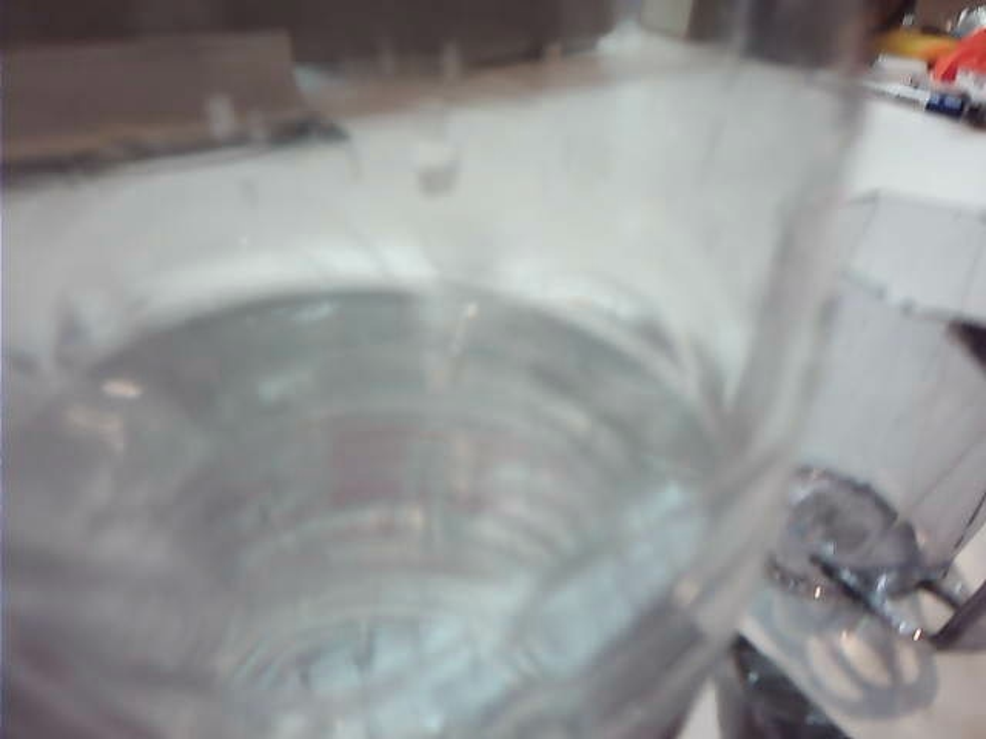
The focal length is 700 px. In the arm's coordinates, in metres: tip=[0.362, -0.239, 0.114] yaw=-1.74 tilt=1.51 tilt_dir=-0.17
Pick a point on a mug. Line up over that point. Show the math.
Mug: at (509, 447)
Where the gripper would land: below the image
Offset right in the image ~ 0.011 m
Offset up in the image ~ 0.150 m
Image right, in the arm's axes = (cos(yaw), sin(yaw)) = (cos(-1.74), sin(-1.74)) = (-0.168, -0.986)
Image up, in the arm's axes = (-sin(yaw), cos(yaw)) = (0.986, -0.168)
Move = offset right * image right + offset up * image up = 0.011 * (-0.168, -0.986) + 0.150 * (0.986, -0.168) = (0.146, -0.036) m
Target = tip + move = (0.362, -0.239) + (0.146, -0.036) = (0.508, -0.275) m
Length of the move = sqrt(0.146**2 + (-0.036)**2) = 0.150 m
Already lined up (within 0.02 m)? 0.150 >= 0.02, so no
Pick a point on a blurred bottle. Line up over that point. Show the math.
Blurred bottle: at (401, 464)
Where the gripper would land: below the image
Offset right in the image ~ -0.029 m
Offset up in the image ~ 0.138 m
Image right, in the arm's axes = (cos(yaw), sin(yaw)) = (cos(-1.74), sin(-1.74)) = (-0.168, -0.986)
Image up, in the arm's axes = (-sin(yaw), cos(yaw)) = (0.986, -0.168)
Move = offset right * image right + offset up * image up = -0.029 * (-0.168, -0.986) + 0.138 * (0.986, -0.168) = (0.141, 0.005) m
Target = tip + move = (0.362, -0.239) + (0.141, 0.005) = (0.503, -0.234) m
Length of the move = sqrt(0.141**2 + 0.005**2) = 0.141 m
Already lined up (within 0.02 m)? 0.141 >= 0.02, so no
